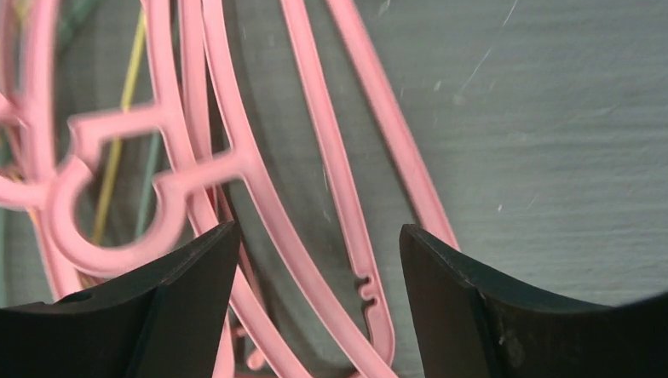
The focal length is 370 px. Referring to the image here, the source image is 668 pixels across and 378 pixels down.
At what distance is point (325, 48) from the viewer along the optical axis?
26.9cm

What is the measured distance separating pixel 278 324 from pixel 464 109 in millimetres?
199

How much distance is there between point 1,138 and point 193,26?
140mm

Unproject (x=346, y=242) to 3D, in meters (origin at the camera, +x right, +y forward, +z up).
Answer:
(0.008, 0.254, -0.037)

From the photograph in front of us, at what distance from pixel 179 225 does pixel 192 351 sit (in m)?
0.14

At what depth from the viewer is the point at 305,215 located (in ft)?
0.85

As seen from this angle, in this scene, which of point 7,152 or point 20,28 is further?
point 20,28

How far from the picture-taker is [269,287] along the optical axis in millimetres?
255

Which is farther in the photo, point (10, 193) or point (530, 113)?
point (530, 113)

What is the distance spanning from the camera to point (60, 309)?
61 mm

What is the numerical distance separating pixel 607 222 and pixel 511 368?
0.24m

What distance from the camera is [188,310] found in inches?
3.78

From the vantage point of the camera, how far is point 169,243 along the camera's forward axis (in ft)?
0.72

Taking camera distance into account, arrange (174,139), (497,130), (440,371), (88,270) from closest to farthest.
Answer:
1. (440,371)
2. (88,270)
3. (174,139)
4. (497,130)

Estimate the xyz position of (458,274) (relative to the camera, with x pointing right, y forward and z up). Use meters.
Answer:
(0.031, 0.091, -0.021)

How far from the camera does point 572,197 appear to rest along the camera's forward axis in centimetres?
25.4

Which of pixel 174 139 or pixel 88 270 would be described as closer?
pixel 88 270

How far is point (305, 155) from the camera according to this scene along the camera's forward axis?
26.3 cm

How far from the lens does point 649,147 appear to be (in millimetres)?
256

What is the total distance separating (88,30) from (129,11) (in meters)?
0.04

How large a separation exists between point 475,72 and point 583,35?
0.08 metres

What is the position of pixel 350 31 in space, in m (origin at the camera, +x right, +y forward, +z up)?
(0.012, 0.264, 0.113)

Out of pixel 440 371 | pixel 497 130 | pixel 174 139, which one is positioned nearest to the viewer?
pixel 440 371
